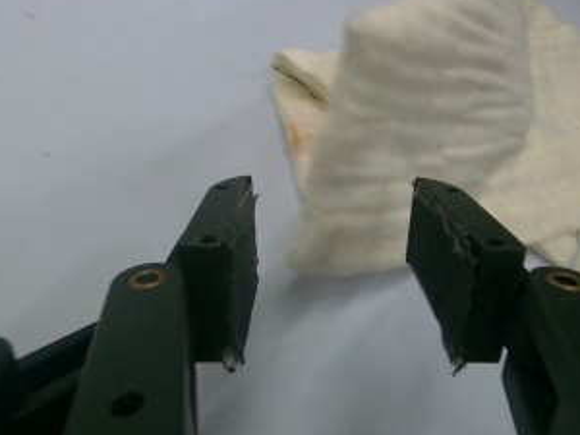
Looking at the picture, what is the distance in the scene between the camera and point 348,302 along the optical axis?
0.135 m

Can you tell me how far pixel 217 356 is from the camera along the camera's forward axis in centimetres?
8.2

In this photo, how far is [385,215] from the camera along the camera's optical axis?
0.125 meters

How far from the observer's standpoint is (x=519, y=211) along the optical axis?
166 millimetres

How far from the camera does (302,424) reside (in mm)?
113

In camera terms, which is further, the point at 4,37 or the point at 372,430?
the point at 4,37

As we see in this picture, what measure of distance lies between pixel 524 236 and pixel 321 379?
0.327ft

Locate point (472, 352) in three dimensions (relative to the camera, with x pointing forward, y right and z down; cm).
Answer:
(7.9, 3.5, 2.6)

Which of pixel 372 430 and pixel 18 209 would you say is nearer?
pixel 372 430

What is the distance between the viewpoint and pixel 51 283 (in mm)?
125

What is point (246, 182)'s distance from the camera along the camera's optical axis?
10.6 cm

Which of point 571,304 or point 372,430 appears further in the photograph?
point 372,430

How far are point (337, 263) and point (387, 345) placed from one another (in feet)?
0.097

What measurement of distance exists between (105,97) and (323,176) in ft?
0.346

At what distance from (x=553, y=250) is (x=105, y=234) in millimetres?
164

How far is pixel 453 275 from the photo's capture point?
8.2 cm

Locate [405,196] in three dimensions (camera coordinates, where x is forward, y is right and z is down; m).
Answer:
(0.128, 0.036, -0.007)
